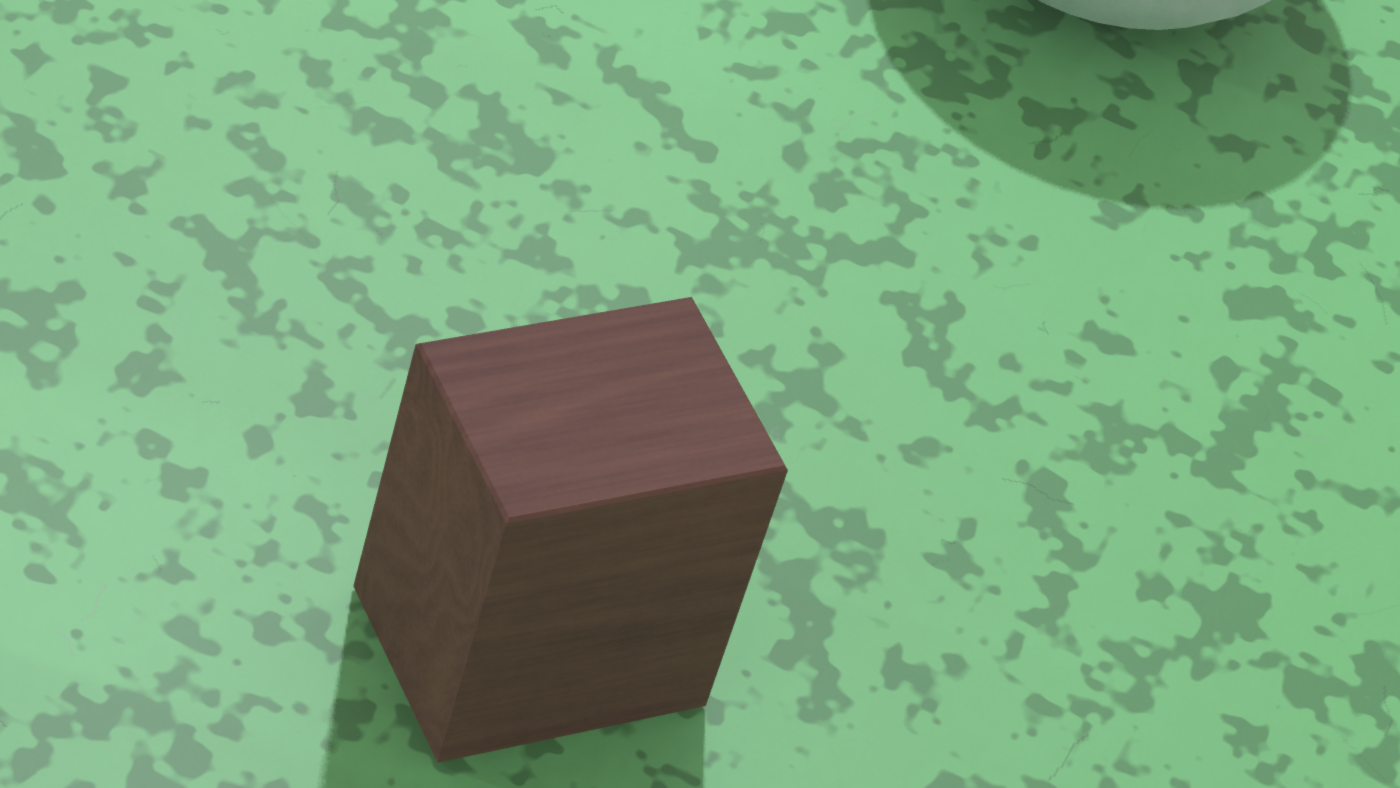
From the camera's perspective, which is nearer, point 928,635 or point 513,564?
point 513,564

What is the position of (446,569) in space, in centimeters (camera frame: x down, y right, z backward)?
(2.5, -3.6, -68.6)

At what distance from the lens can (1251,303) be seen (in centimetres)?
80.8

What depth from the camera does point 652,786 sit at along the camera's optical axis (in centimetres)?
70.8

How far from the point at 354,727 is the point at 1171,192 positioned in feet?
0.644

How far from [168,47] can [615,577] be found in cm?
15.6

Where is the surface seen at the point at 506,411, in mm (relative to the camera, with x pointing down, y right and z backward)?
(2, -27, -677)

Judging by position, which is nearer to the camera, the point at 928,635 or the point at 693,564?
the point at 693,564

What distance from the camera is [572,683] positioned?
0.701 meters

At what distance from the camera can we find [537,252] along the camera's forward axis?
779 mm

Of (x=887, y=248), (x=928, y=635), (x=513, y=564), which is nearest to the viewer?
(x=513, y=564)

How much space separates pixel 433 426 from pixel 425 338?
8.0cm

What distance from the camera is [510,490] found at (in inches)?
26.26

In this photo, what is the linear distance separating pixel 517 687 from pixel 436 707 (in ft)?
0.042

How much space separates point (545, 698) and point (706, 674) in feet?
0.089

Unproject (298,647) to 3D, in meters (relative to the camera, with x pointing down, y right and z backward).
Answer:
(0.038, -0.060, -0.712)

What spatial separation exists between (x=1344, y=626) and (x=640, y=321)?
13.8 cm

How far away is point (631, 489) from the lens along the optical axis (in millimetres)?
672

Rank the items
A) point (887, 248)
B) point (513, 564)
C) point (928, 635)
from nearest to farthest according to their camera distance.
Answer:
point (513, 564)
point (928, 635)
point (887, 248)

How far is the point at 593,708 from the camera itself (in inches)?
27.88

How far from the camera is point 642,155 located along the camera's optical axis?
800 millimetres

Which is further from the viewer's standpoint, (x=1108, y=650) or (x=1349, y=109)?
(x=1349, y=109)

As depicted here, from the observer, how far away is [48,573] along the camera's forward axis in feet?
2.332
